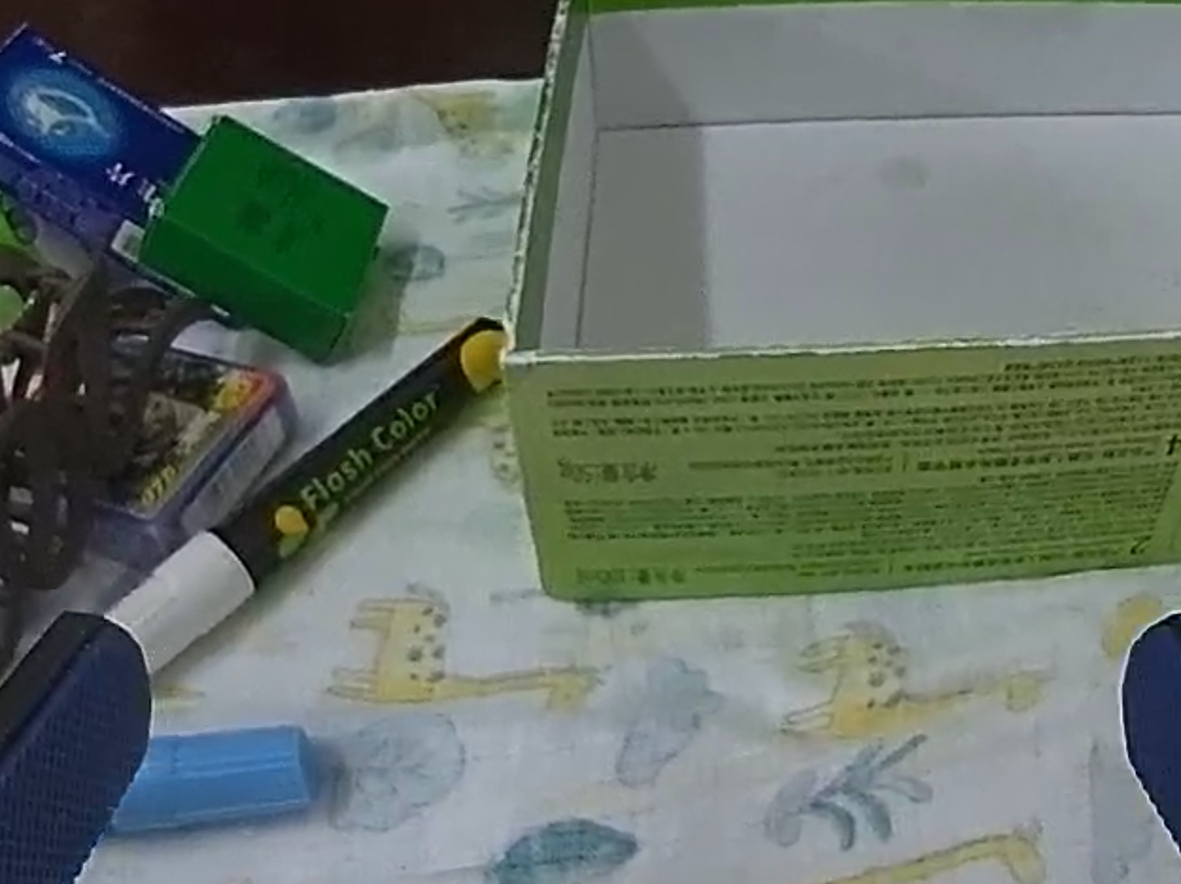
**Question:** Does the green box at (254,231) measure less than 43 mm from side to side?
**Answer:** no

